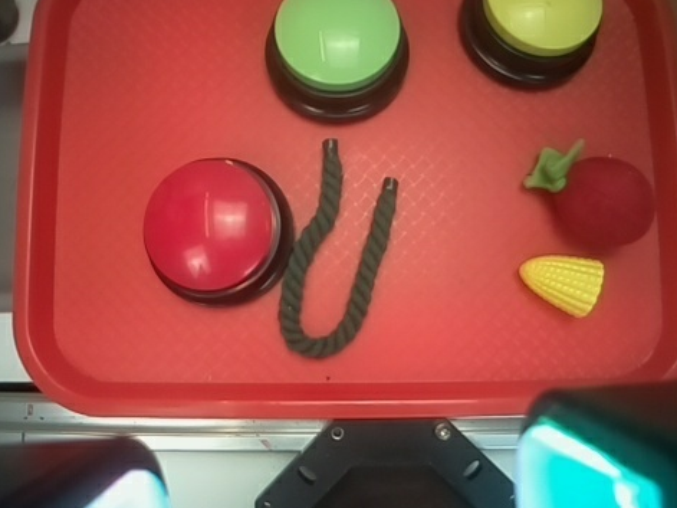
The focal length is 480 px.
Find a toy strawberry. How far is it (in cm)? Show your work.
Pixel: (601, 199)
Edge pixels: (535, 168), (648, 225)
Apparent span = sqrt((648 - 535)^2 + (225 - 168)^2) = 127 px
Real span: about 7.2 cm
Distance = focal length * real span / apparent span = 480 * 7.2 / 127 = 27.2 cm
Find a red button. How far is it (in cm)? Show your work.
Pixel: (212, 226)
Edge pixels: (143, 230), (289, 230)
Apparent span = 289 - 143 = 146 px
Real span: about 8.0 cm
Distance = focal length * real span / apparent span = 480 * 8.0 / 146 = 26.3 cm
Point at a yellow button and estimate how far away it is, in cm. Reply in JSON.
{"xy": [539, 0], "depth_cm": 25.9}
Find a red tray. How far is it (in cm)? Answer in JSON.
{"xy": [72, 360], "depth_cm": 28.0}
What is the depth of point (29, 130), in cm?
27.2
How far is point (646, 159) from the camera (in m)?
0.297
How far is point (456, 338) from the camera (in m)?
0.286
